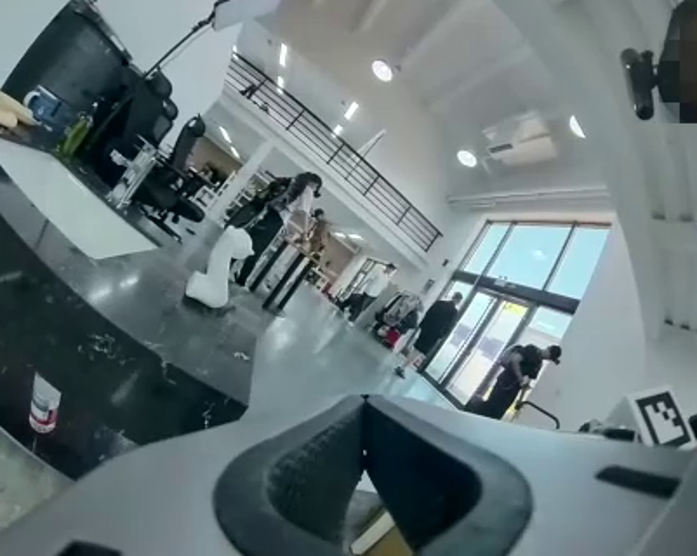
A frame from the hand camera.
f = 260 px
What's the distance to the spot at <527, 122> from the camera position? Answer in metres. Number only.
4.16
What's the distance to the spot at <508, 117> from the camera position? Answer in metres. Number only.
4.73
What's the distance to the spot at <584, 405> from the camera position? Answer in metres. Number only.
2.59
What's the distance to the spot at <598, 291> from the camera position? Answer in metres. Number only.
3.17
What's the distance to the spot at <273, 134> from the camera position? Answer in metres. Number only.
5.65
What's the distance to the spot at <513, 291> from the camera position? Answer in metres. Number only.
4.84
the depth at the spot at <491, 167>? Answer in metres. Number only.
6.10
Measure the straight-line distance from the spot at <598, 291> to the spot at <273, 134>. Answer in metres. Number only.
7.26
